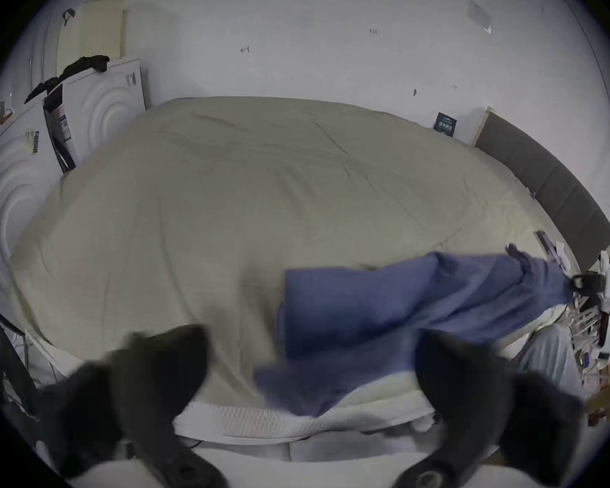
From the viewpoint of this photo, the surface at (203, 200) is 269 millimetres away.
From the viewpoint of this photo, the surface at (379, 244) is 256 millimetres away.
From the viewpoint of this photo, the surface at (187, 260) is 208 millimetres away.
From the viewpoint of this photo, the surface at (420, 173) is 420 millimetres away.
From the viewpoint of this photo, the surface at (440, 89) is 783 millimetres away.
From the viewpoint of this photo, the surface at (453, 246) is 279 millimetres away.
